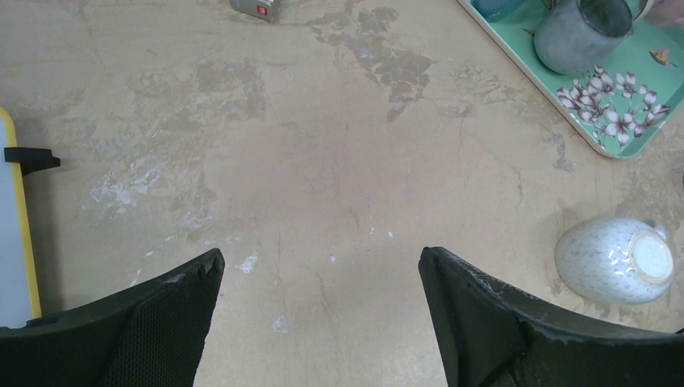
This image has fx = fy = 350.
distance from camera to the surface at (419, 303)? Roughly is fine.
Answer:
38 centimeters
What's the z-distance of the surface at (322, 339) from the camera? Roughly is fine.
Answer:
35 centimeters
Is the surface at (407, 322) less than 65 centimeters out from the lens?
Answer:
yes
